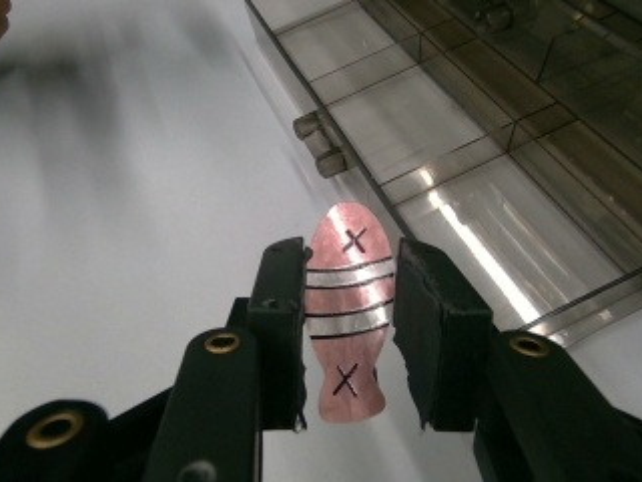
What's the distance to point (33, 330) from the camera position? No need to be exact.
18 centimeters
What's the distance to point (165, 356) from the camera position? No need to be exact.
16 centimeters
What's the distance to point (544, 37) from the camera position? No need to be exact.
15 centimeters
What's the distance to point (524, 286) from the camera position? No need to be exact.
16 centimeters
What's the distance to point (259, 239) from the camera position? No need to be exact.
18 centimeters
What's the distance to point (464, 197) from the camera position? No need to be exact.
18 centimeters
